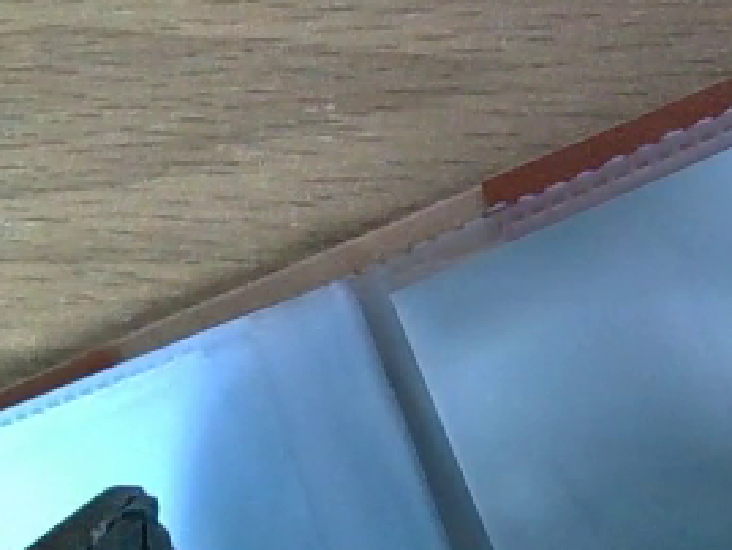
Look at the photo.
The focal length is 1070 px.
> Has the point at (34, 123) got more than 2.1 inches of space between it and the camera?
yes
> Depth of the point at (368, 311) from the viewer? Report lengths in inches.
4.2
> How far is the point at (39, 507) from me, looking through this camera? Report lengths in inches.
4.7
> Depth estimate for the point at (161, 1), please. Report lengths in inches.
4.7
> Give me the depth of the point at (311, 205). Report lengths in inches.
4.5
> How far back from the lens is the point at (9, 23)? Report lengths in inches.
5.0
